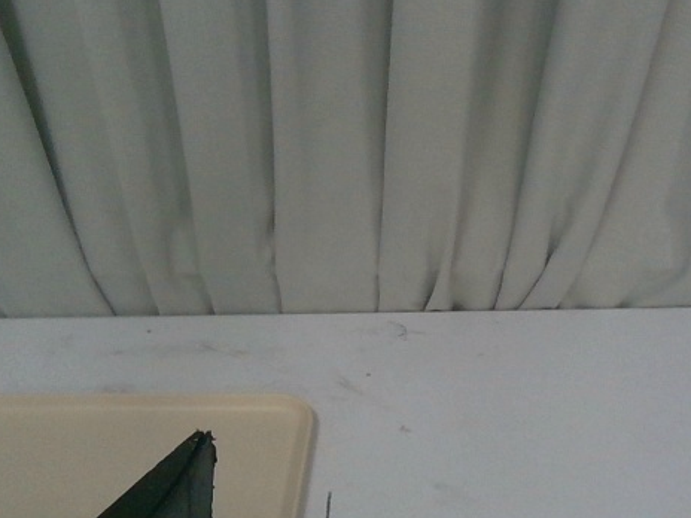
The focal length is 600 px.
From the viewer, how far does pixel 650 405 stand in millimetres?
488

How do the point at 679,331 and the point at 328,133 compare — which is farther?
the point at 679,331

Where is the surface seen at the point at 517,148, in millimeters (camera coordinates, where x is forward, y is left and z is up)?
(533, -155, 100)

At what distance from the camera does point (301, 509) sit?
0.409 meters

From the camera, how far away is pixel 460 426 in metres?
0.478

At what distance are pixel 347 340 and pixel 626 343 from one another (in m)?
0.280

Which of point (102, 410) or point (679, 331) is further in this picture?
point (679, 331)

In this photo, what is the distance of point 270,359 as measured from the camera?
1.891 ft

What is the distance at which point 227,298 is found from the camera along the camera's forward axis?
0.633 metres

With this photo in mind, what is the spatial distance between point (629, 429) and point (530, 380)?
9.5cm

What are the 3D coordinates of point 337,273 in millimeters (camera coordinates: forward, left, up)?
(607, 8, -15)

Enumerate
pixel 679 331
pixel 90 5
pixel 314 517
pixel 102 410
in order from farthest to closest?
pixel 679 331, pixel 102 410, pixel 90 5, pixel 314 517

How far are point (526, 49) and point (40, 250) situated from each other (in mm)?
491

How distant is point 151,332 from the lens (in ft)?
2.063

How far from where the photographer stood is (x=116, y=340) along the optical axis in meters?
0.620

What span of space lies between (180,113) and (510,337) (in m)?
0.372

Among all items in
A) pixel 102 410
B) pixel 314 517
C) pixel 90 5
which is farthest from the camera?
pixel 102 410

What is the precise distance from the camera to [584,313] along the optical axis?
2.059ft

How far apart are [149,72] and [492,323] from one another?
400 millimetres

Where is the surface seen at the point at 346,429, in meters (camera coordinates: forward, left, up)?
(0.482, -0.001, -0.141)

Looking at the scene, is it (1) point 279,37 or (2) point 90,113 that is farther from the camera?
(2) point 90,113

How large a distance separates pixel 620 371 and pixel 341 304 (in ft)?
0.936

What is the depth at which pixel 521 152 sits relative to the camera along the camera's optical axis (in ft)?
1.748
